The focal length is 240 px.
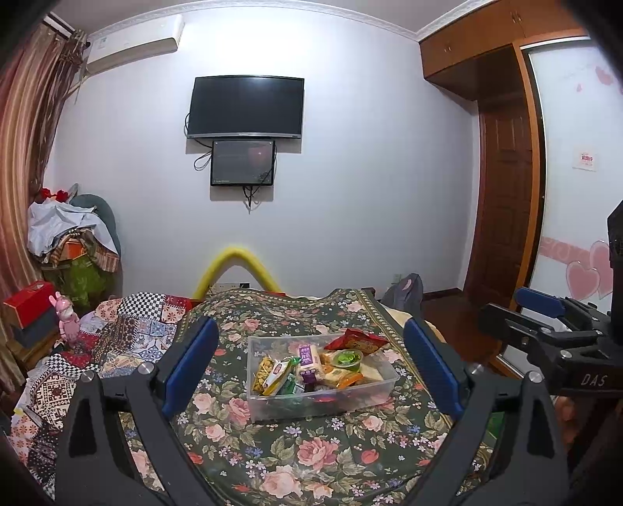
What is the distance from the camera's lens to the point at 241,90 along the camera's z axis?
120.3 cm

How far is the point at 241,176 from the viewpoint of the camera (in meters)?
1.355

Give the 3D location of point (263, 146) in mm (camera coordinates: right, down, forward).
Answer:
(-300, -635, 1336)

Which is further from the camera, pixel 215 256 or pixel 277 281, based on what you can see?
pixel 277 281

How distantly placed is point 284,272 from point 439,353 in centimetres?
159.8

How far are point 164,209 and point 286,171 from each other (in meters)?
0.854

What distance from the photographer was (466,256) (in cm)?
203.5

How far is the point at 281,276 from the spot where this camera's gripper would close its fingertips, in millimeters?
1555

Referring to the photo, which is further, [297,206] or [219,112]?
[297,206]

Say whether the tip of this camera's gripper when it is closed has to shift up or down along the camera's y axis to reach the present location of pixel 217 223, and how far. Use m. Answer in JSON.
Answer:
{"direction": "up", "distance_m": 0.215}

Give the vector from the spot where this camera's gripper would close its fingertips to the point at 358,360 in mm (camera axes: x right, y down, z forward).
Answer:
(80, 152, 245)

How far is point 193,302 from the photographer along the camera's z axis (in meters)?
0.930

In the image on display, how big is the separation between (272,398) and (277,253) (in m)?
1.340

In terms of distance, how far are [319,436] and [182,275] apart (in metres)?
1.503

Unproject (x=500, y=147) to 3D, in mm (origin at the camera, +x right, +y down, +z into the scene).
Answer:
(1664, -919, 1479)

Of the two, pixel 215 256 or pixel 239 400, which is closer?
pixel 239 400

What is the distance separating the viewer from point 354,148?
154.8 centimetres

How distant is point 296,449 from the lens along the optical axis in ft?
0.865

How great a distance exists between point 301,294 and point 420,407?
142.7 cm

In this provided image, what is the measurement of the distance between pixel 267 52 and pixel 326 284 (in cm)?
177.1

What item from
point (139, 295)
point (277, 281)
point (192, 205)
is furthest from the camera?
point (277, 281)

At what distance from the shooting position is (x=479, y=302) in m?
1.821

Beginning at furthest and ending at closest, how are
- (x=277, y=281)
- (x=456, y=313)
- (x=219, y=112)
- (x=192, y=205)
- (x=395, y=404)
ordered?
(x=456, y=313) > (x=277, y=281) > (x=192, y=205) > (x=219, y=112) > (x=395, y=404)

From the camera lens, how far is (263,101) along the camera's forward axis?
1260 millimetres

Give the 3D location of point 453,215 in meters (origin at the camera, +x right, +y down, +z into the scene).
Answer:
(1.297, -0.334, 1.909)

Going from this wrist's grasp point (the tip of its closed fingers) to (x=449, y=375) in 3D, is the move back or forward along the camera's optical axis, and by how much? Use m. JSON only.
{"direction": "back", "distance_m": 0.058}

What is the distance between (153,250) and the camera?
1383mm
